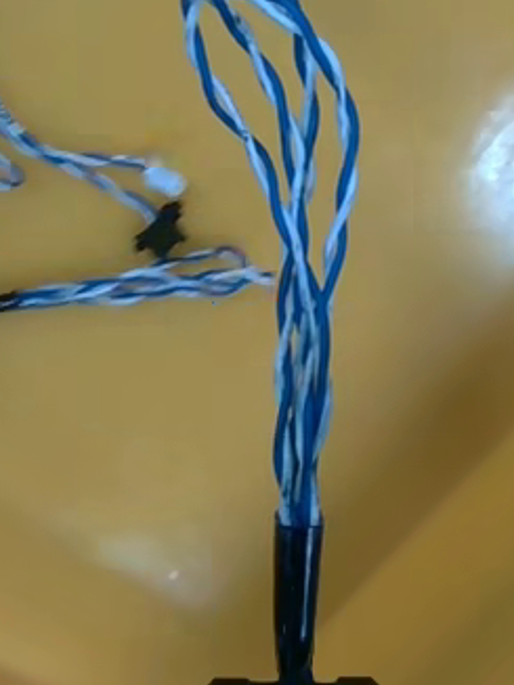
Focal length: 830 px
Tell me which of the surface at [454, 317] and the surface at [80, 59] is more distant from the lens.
The more distant is the surface at [454, 317].
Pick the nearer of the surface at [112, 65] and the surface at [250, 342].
The surface at [112, 65] is closer to the camera.
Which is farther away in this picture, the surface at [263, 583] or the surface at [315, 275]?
the surface at [263, 583]
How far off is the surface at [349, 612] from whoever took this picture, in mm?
Roughly 249 mm from the viewpoint.
